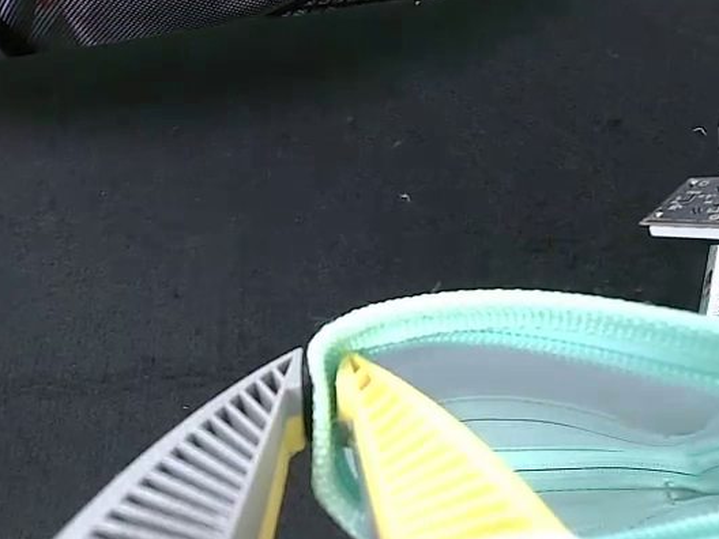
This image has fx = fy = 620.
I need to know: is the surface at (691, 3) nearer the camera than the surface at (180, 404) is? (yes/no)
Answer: No.
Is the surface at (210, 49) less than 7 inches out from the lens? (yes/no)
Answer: No.
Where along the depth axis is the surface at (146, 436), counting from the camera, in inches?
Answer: About 11.2 inches.
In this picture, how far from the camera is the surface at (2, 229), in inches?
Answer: About 13.1 inches.
